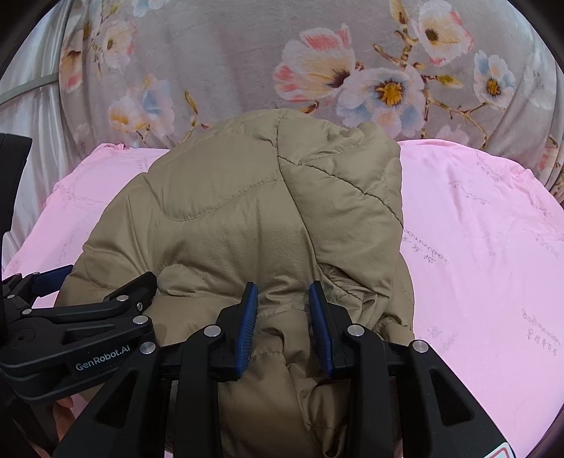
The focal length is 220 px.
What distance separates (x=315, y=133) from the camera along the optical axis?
0.497ft

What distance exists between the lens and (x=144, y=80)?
0.362 m

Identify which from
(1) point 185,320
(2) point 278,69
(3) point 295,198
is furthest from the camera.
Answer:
(2) point 278,69

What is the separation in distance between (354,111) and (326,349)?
1.600 feet

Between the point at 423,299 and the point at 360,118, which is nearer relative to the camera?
the point at 423,299

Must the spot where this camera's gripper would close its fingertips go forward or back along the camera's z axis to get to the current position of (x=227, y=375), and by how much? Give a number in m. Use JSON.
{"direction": "back", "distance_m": 0.068}

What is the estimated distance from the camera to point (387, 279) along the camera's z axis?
0.369ft

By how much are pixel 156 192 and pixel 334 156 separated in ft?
0.446

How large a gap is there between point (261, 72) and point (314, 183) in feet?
1.297

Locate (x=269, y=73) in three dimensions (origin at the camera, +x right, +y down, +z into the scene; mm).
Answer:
(-31, -339, 364)

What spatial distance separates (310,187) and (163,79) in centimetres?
52.3

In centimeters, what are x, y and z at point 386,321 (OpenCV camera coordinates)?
(5.8, 4.9, 10.8)

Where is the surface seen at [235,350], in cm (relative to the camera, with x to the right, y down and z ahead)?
(-1.7, 4.0, 6.8)

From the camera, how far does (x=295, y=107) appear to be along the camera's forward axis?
1.388 ft

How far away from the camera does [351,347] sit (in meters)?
0.069

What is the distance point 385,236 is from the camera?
4.69 inches

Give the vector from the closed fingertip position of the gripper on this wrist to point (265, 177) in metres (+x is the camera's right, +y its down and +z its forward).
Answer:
(-0.013, -0.074, 0.008)

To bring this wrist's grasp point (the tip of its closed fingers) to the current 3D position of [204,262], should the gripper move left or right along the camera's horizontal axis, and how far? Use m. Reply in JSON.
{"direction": "left", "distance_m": 0.049}

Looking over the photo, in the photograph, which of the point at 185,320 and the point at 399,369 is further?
the point at 185,320

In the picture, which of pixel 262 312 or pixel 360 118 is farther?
pixel 360 118

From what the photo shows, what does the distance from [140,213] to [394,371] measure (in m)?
0.183

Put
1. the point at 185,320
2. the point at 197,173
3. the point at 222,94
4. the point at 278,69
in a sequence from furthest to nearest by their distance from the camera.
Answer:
the point at 222,94 → the point at 278,69 → the point at 197,173 → the point at 185,320

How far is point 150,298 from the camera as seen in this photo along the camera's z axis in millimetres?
115

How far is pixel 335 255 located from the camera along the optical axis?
0.380 feet

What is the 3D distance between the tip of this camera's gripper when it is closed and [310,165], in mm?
83

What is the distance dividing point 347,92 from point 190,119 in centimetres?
37.7

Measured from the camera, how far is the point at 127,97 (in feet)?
1.286
